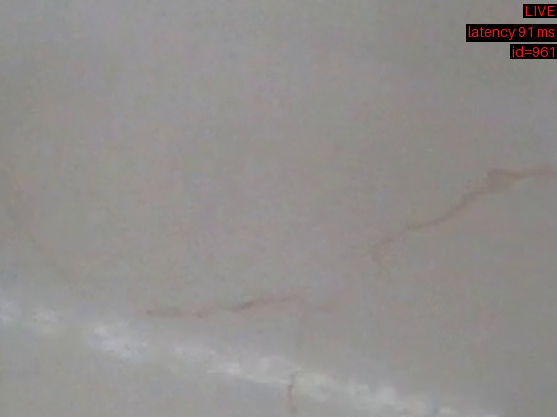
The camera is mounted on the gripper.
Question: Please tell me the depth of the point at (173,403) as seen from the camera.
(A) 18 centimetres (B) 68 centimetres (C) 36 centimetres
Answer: (A) 18 centimetres

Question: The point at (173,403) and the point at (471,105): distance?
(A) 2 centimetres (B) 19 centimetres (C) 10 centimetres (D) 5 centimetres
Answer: (C) 10 centimetres

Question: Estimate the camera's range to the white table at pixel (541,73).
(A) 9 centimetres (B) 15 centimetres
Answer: (B) 15 centimetres

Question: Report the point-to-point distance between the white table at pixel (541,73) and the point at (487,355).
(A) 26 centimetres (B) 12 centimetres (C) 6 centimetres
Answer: (C) 6 centimetres

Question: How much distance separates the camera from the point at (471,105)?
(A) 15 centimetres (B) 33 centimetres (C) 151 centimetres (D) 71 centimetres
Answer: (A) 15 centimetres

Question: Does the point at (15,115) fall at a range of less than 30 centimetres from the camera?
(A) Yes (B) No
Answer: (A) Yes

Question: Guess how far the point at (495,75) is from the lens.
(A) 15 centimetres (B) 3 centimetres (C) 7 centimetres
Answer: (A) 15 centimetres

